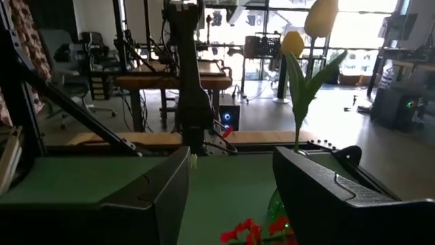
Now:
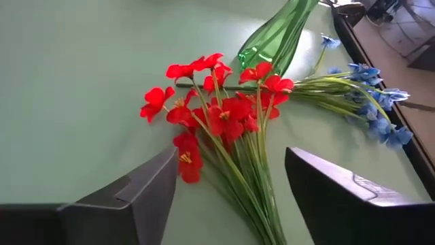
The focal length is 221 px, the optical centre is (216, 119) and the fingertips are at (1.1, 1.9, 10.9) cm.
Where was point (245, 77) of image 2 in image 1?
[273, 230]
